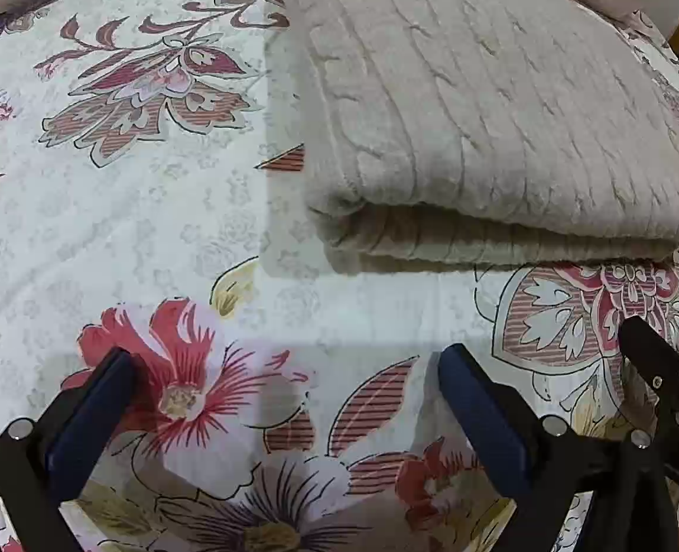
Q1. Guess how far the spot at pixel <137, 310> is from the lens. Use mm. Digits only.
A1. 103

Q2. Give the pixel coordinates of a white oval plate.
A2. no white oval plate in this image

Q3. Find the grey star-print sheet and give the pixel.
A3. not found

